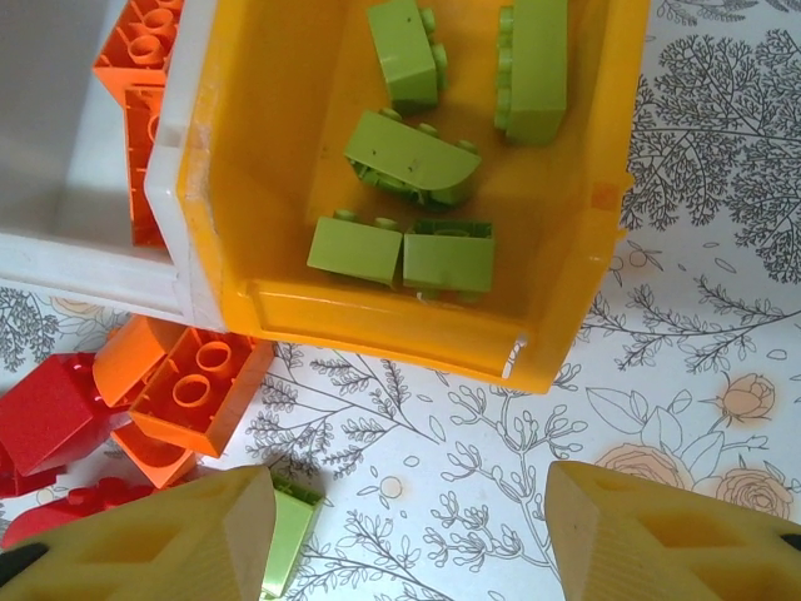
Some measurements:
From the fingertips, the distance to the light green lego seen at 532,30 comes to 16.1 cm.
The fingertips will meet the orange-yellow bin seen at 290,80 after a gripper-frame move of 4.1 cm left, 6.9 cm up and 12.3 cm forward.
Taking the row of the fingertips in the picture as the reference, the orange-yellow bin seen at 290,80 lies above it.
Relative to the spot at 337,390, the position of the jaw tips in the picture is lower.
